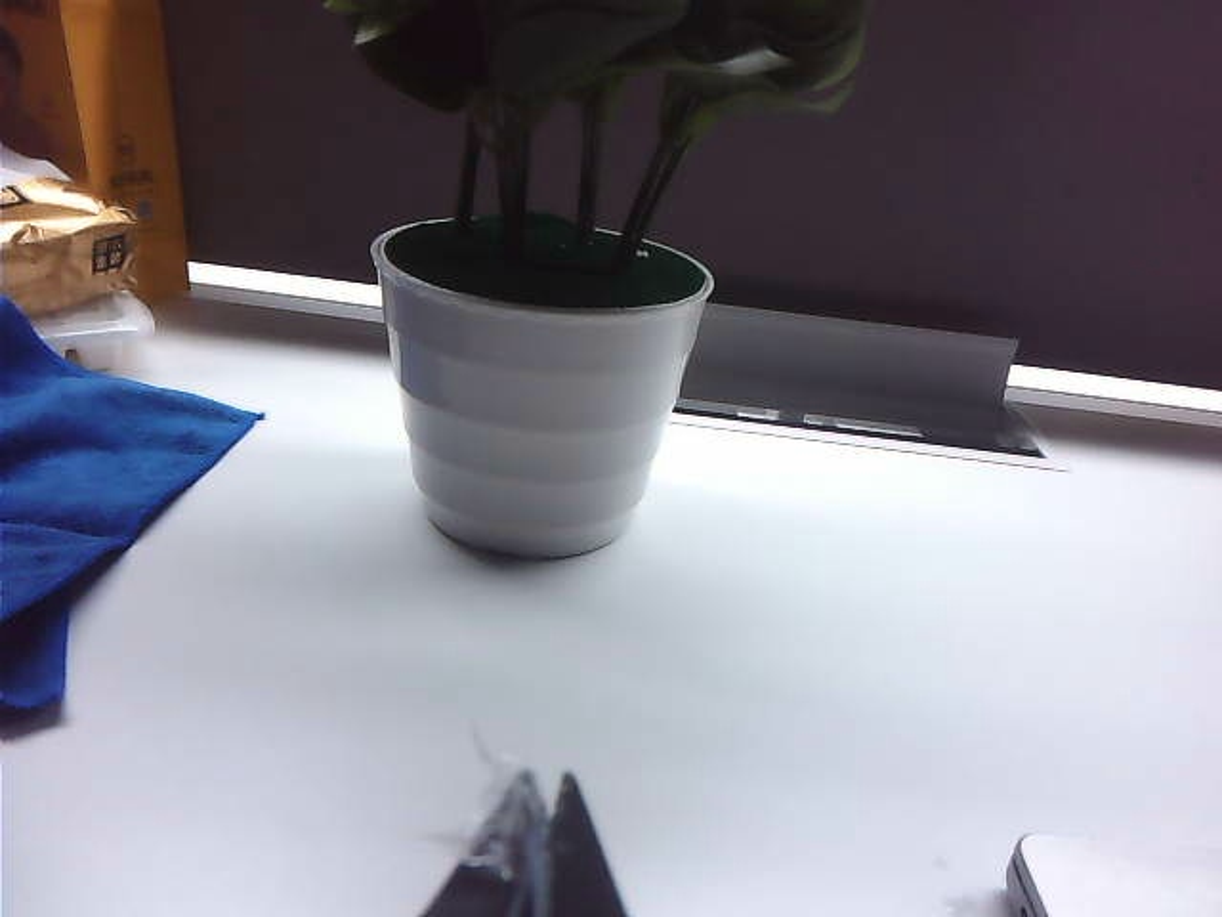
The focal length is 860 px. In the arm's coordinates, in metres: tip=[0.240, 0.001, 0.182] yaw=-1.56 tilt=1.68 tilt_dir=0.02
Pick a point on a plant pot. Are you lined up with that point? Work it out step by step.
Plant pot: at (537, 409)
Where the gripper would land, going straight down: below the picture
Gap right in the picture: about -0.028 m
Gap up in the picture: about 0.273 m
Picture right, in the arm's axes = (cos(yaw), sin(yaw)) = (cos(-1.56), sin(-1.56)) = (0.011, -1.000)
Picture up, in the arm's axes = (-sin(yaw), cos(yaw)) = (1.000, 0.011)
Move = gap right * picture right + gap up * picture up = -0.028 * (0.011, -1.000) + 0.273 * (1.000, 0.011) = (0.273, 0.031) m
Target = tip + move = (0.240, 0.001) + (0.273, 0.031) = (0.513, 0.032) m
Length of the move = sqrt(0.273^2 + 0.031^2) = 0.275 m
Lined up (within 0.02 m)? 0.275 >= 0.02, so no
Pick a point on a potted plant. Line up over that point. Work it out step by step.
Potted plant: at (541, 325)
Where the gripper would land, going straight down: below the picture
Gap right in the picture: about -0.027 m
Gap up in the picture: about 0.264 m
Picture right, in the arm's axes = (cos(yaw), sin(yaw)) = (cos(-1.56), sin(-1.56)) = (0.011, -1.000)
Picture up, in the arm's axes = (-sin(yaw), cos(yaw)) = (1.000, 0.011)
Move = gap right * picture right + gap up * picture up = -0.027 * (0.011, -1.000) + 0.264 * (1.000, 0.011) = (0.264, 0.030) m
Target = tip + move = (0.240, 0.001) + (0.264, 0.030) = (0.504, 0.031) m
Length of the move = sqrt(0.264^2 + 0.030^2) = 0.266 m
Lined up before moving (within 0.02 m)? 0.266 >= 0.02, so no
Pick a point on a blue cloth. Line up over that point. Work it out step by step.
Blue cloth: at (100, 449)
Where the gripper would land, going straight down: below the picture
Gap right in the picture: about -0.259 m
Gap up in the picture: about 0.345 m
Picture right, in the arm's axes = (cos(yaw), sin(yaw)) = (cos(-1.56), sin(-1.56)) = (0.011, -1.000)
Picture up, in the arm's axes = (-sin(yaw), cos(yaw)) = (1.000, 0.011)
Move = gap right * picture right + gap up * picture up = -0.259 * (0.011, -1.000) + 0.345 * (1.000, 0.011) = (0.342, 0.263) m
Target = tip + move = (0.240, 0.001) + (0.342, 0.263) = (0.582, 0.264) m
Length of the move = sqrt(0.342^2 + 0.263^2) = 0.431 m
Lined up before moving (within 0.02 m)? 0.431 >= 0.02, so no
